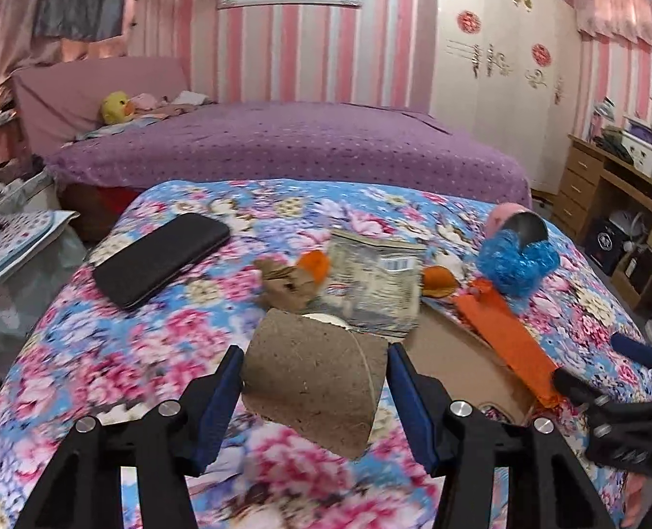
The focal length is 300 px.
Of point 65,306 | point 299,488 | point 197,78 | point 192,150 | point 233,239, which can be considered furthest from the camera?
point 197,78

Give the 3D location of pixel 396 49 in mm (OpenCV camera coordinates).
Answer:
(680, -2030, 2249)

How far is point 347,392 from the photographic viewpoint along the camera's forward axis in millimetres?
99

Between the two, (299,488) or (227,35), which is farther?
(227,35)

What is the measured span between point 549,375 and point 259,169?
955 millimetres

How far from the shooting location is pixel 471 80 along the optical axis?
1.864 m

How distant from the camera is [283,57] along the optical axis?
230.8cm

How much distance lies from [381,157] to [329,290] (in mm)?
794

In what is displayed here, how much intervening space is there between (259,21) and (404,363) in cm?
311.1

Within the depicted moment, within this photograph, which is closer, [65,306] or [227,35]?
[65,306]

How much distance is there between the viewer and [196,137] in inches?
37.40

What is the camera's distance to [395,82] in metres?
2.439

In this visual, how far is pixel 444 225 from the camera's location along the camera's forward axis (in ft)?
1.261

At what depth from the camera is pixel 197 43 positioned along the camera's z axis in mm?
2143

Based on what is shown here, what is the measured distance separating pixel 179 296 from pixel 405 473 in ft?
0.738

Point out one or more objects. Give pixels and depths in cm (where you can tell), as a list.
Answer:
- foil wrapper [377,279]: 26.2 cm
- wooden desk [615,187]
- pink mug [516,221]: 29.7 cm
- grey-brown cardboard roll [314,390]: 10.0 cm
- black phone [159,259]: 26.4 cm

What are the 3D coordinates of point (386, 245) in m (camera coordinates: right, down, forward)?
(0.060, -0.019, 0.294)

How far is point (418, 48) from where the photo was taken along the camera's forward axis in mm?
2151
